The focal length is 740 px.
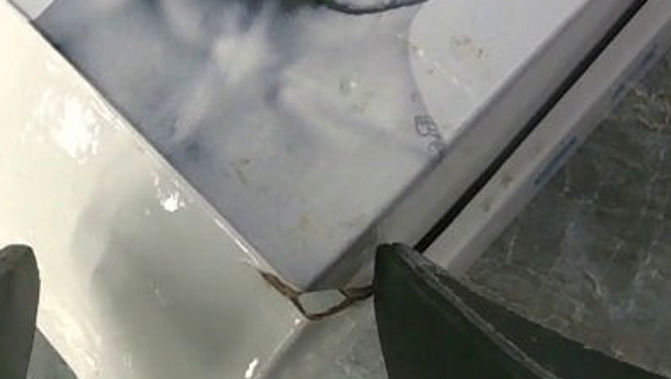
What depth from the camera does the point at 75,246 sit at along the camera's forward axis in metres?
0.154

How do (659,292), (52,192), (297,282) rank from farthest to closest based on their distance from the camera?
(659,292) > (52,192) > (297,282)

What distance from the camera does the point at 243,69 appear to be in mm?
144

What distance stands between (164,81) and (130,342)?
0.055 m

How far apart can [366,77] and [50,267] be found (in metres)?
0.081

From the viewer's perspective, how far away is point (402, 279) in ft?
0.430

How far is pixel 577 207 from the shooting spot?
233 millimetres

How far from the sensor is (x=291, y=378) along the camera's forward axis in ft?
0.487

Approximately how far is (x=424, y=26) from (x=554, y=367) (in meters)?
0.073

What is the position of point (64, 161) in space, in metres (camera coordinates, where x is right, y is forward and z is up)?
(-0.059, 0.153, 0.006)

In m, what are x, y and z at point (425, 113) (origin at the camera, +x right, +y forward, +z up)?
(0.016, 0.137, 0.014)

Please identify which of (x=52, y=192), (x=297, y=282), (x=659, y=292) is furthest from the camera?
(x=659, y=292)

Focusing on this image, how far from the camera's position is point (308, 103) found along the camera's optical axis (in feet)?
0.460

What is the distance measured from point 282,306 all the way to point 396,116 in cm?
4.0

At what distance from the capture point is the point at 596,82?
156mm

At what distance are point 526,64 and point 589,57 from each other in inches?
0.95

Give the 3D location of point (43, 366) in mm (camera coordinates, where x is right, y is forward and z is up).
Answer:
(-122, 294, -74)

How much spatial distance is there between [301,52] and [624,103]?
4.98 inches

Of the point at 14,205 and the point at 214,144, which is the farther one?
the point at 14,205

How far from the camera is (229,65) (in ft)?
0.475

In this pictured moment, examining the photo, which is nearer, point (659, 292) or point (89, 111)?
point (89, 111)

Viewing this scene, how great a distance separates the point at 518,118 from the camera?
0.484 feet

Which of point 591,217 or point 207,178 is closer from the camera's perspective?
point 207,178
